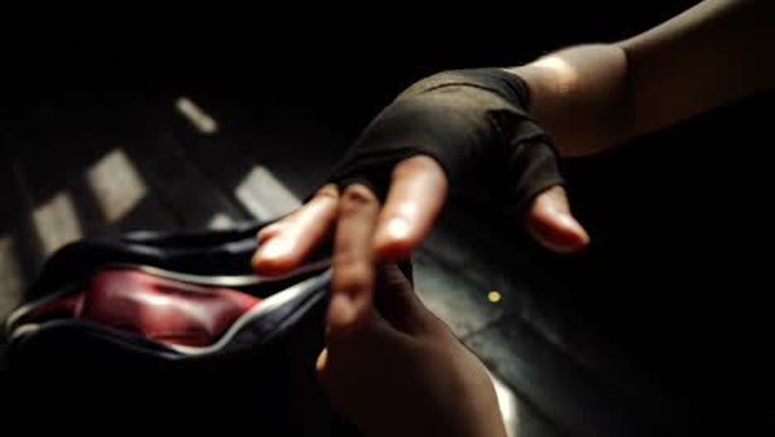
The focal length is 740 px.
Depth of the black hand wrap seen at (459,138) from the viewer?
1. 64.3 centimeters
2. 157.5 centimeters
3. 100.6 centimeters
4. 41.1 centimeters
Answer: 4. 41.1 centimeters
